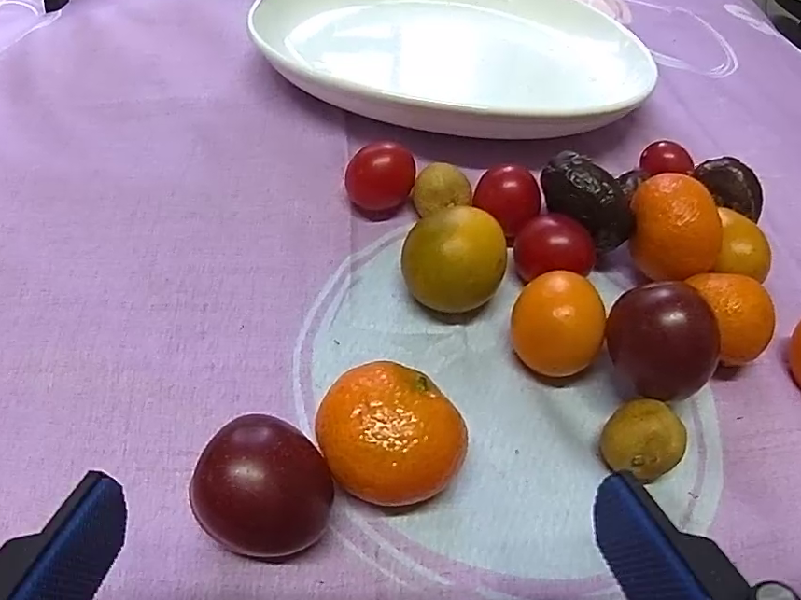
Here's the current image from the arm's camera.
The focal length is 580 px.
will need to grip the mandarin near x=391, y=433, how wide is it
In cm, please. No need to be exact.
4 cm.
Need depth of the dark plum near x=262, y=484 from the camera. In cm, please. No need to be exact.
14 cm.
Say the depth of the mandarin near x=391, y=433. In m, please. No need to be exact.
0.15 m.
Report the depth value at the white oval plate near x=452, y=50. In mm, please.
346 mm.
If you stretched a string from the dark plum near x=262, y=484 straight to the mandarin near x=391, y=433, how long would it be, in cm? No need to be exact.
4 cm.
